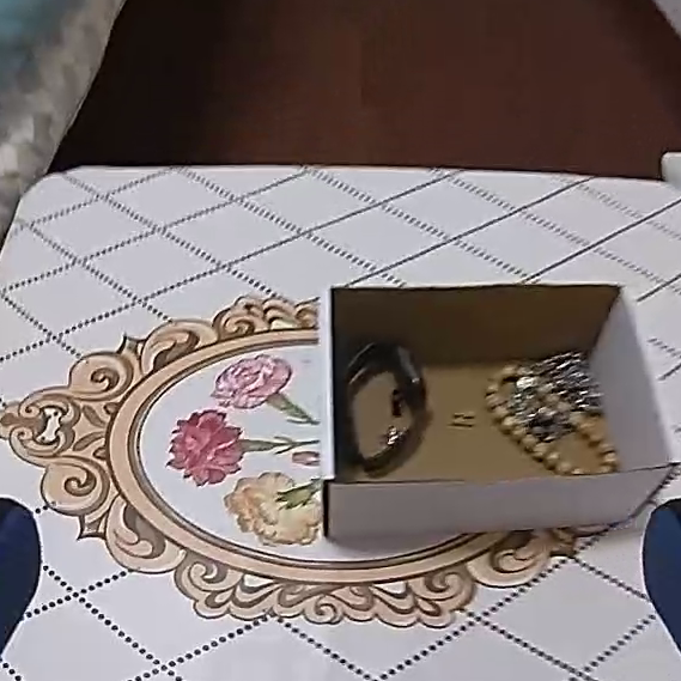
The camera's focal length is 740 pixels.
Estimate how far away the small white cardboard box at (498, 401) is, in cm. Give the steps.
True size: about 13.4 cm
Opposite edges: (494, 286), (503, 529)
Size in pixels = sqrt((503 - 494)^2 + (529 - 286)^2) = 243 px
Distance = focal length * true size / size in pixels = 740 * 13.4 / 243 = 40.8 cm
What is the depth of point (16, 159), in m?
0.590
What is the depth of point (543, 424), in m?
0.418
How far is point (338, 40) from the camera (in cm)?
151.8
